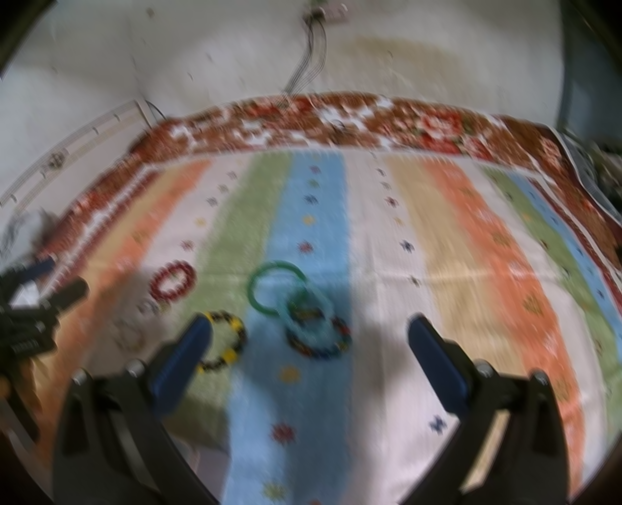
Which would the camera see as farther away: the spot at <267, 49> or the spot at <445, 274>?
the spot at <267, 49>

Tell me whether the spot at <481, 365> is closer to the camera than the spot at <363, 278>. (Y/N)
Y

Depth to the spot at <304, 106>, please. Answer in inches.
roughly 31.6 inches

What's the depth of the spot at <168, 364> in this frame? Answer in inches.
roughly 2.6 inches

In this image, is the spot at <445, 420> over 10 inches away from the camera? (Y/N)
N

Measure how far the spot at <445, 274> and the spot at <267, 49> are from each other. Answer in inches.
roughly 40.2 inches

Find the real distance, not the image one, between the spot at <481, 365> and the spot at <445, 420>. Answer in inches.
roughly 6.4 inches

